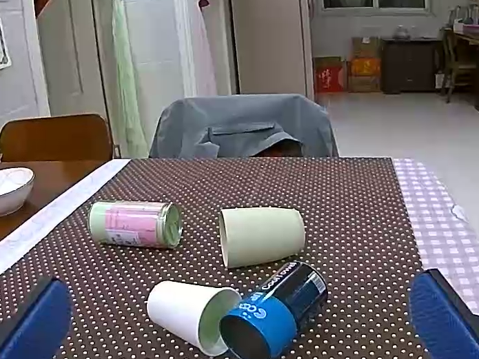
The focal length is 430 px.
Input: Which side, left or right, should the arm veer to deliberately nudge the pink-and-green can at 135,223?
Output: left
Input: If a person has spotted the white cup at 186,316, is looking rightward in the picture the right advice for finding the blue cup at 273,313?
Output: yes
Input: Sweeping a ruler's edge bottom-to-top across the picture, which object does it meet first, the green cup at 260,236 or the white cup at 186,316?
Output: the white cup
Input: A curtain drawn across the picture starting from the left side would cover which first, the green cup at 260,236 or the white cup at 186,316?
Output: the white cup
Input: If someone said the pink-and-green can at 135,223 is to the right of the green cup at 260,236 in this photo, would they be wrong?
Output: yes
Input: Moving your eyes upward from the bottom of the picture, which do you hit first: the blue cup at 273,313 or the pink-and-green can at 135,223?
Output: the blue cup
